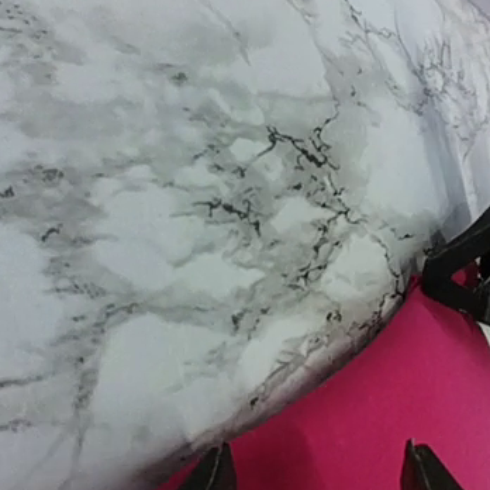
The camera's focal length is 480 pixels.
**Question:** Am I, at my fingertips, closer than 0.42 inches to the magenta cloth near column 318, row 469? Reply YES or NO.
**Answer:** NO.

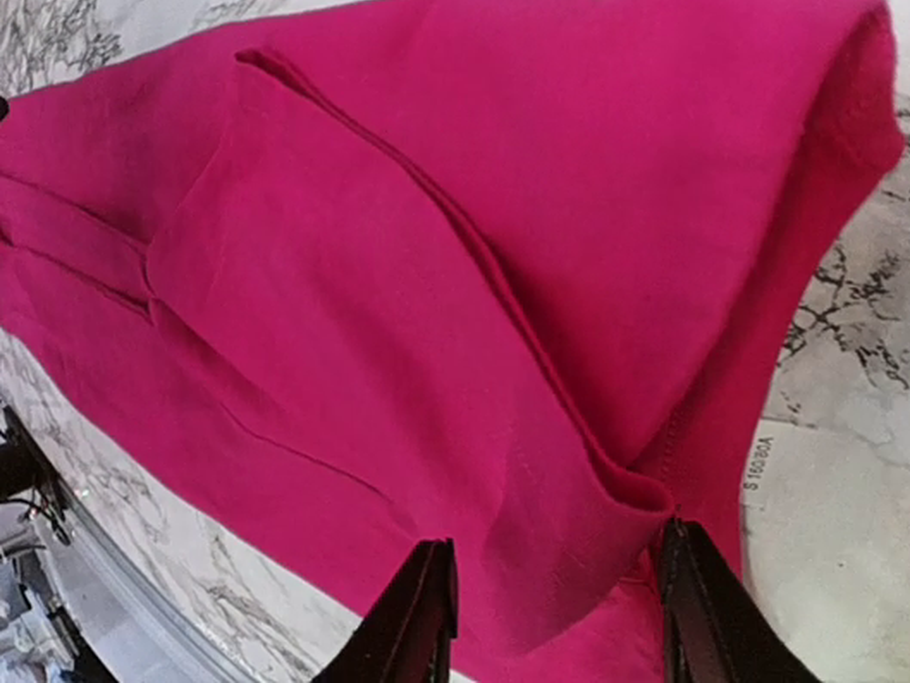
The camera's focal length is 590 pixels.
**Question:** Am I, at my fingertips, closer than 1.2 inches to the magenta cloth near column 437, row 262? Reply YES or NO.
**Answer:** NO.

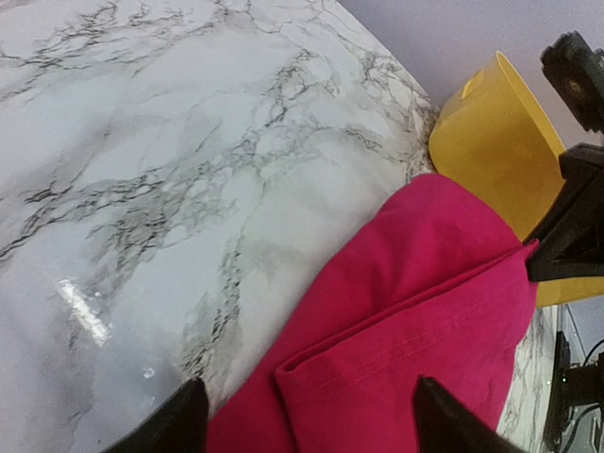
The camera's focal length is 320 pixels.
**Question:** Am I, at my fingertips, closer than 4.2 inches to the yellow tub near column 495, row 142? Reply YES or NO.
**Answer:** NO.

